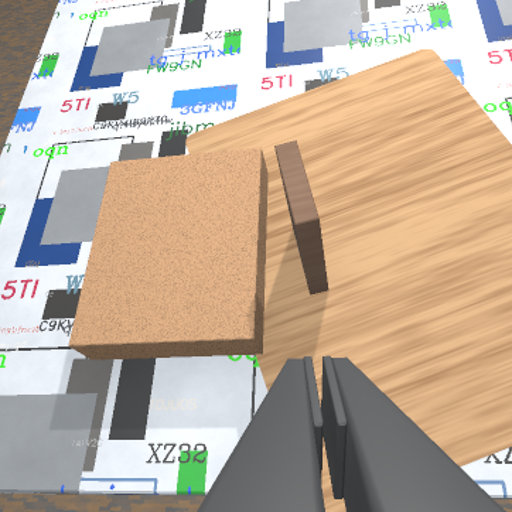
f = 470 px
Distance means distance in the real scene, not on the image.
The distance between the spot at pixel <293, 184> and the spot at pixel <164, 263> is 146 millimeters.
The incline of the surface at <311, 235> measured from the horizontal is 90°.
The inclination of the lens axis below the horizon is 58°.
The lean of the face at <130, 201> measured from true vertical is 90°.
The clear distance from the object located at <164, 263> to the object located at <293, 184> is 26 millimeters.
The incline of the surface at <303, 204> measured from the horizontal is 0°.
